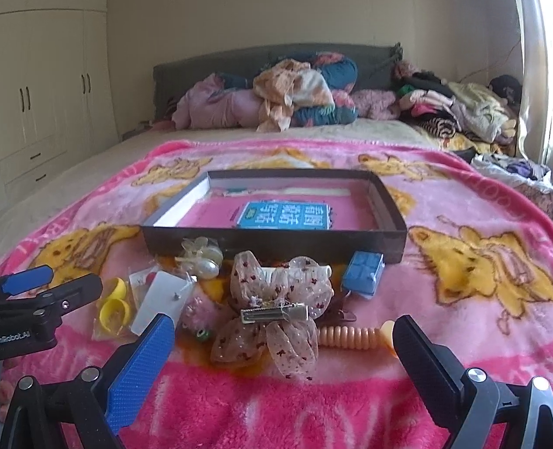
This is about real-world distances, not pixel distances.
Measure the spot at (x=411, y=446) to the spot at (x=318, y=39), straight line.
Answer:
252.5 cm.
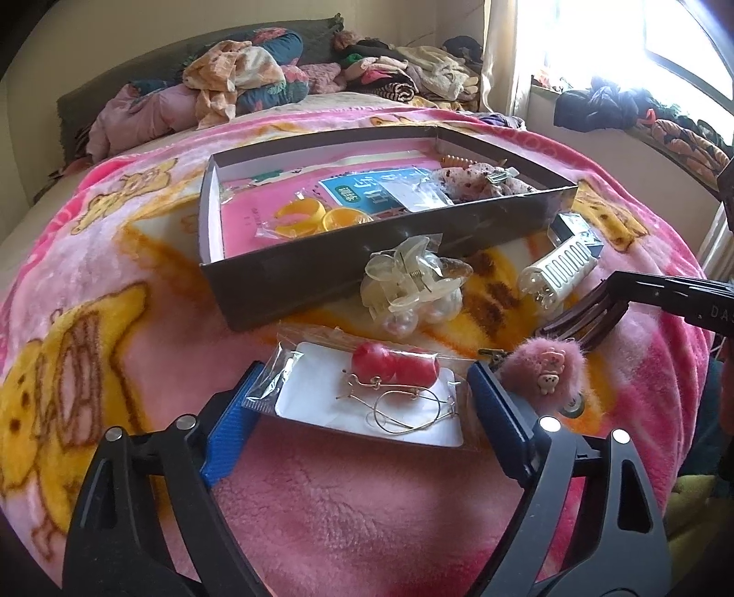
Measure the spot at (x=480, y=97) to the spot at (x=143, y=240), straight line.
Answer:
195.1 cm.
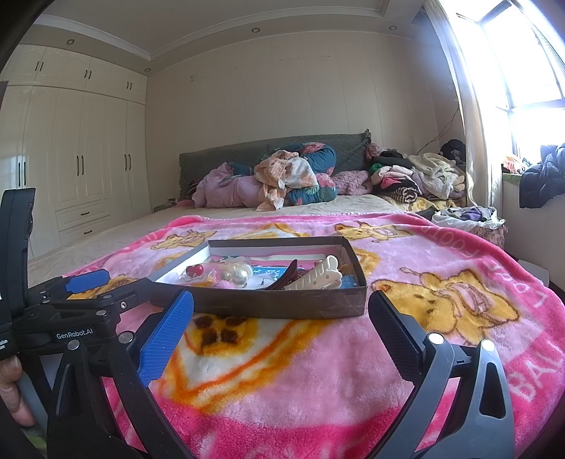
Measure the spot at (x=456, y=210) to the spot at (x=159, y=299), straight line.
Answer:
173.5 cm.
